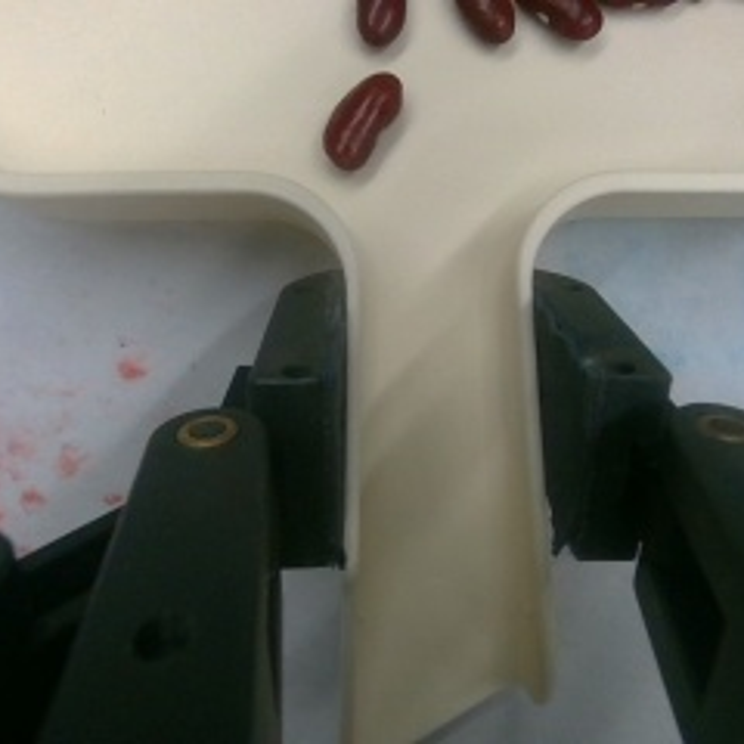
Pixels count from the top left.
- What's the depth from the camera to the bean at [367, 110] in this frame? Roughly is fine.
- About 10 cm from the camera.
